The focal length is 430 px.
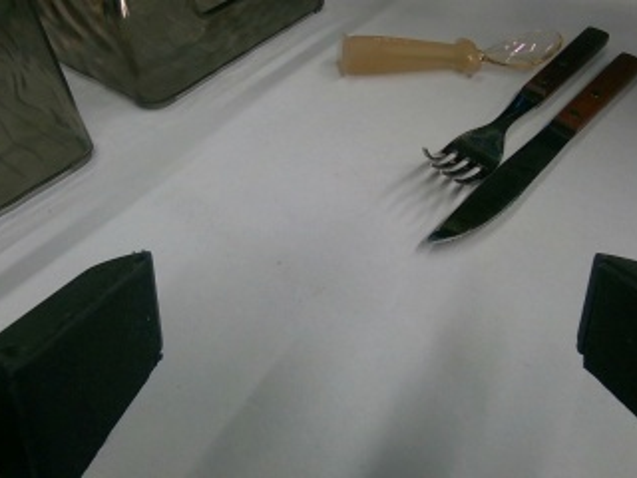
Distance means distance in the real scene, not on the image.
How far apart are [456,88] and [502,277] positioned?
12.2 centimetres

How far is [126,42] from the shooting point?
0.180 meters

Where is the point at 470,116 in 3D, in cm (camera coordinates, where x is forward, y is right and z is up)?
(21.9, 7.8, 6.3)

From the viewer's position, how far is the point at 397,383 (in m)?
0.134

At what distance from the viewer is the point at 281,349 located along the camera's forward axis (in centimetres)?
13.9

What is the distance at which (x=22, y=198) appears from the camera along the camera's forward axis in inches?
6.57

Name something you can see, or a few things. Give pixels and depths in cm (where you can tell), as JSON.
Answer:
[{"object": "wood-handled fork", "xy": [504, 114], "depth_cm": 21.7}, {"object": "tan-handled clear spoon", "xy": [444, 52]}, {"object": "wood-handled knife", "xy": [530, 166], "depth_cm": 19.4}]

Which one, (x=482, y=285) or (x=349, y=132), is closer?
(x=482, y=285)

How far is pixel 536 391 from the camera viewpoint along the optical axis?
13.5cm

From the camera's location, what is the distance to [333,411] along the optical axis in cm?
12.8

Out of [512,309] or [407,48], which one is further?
[407,48]

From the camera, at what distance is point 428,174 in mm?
191

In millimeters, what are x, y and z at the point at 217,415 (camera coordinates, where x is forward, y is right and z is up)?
(126, -29, -51)

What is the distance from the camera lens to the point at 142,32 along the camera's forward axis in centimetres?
17.9

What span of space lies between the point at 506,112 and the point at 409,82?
5.4cm

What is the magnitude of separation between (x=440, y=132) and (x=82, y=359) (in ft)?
0.611

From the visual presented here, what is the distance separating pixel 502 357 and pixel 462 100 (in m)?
0.143

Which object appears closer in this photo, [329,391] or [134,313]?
[134,313]
